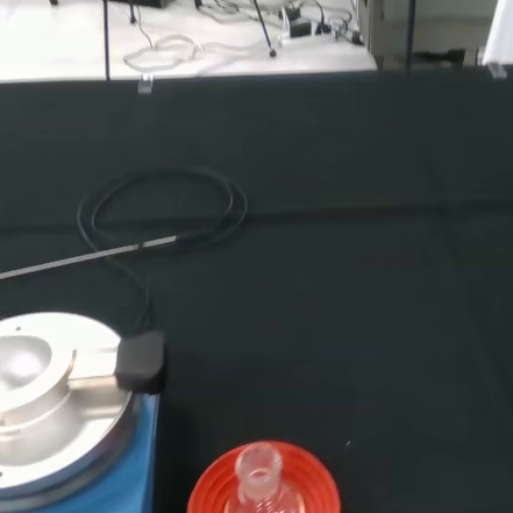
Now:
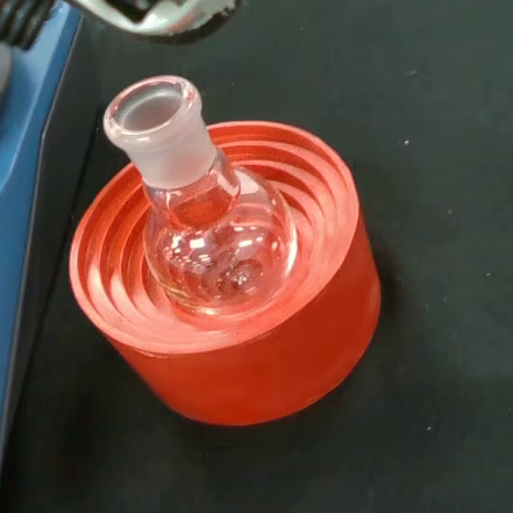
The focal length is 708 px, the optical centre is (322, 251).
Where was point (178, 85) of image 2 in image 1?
[266, 449]
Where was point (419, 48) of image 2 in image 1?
[349, 374]
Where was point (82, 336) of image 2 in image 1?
out of view
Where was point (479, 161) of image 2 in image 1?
[385, 457]
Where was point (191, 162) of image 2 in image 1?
[266, 484]
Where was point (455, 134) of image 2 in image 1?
[372, 437]
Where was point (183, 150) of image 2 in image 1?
[265, 480]
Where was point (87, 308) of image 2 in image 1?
out of view
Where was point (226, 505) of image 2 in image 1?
out of view
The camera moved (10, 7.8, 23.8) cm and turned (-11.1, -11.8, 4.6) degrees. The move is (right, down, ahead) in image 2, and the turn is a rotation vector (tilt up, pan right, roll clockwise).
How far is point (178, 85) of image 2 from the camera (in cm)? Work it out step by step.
Match in image 1: (266, 449)
Lens distortion: small
Corrected for the turn = (266, 449) rotated by (11.1, 11.8, -4.6) degrees = (422, 305)
Parallax in x = 422 − 178 = 244 px
Pixels from centre = 422 − 322 = 100 px
Depth = (focal length × move right − pixels from centre × move ahead) ÷ parallax = (708 × 10 − 100 × 23.8) ÷ 244 = (7080 − 2380) ÷ 244 = 4700 ÷ 244 = 19.3 cm
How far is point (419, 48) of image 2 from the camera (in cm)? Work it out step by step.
Match in image 1: (349, 374)
Lens distortion: small
Corrected for the turn = (349, 374) rotated by (11.1, 11.8, -4.6) degrees = (502, 228)
Parallax in y = 228 − 48 = 180 px
Pixels from centre = 228 − 251 = -23 px
Depth = (focal length × move down − pixels from centre × move ahead) ÷ parallax = (708 × 7.8 − (-23) × 23.8) ÷ 180 = (5522.4 − (-547.4)) ÷ 180 = 6069.8 ÷ 180 = 33.7 cm
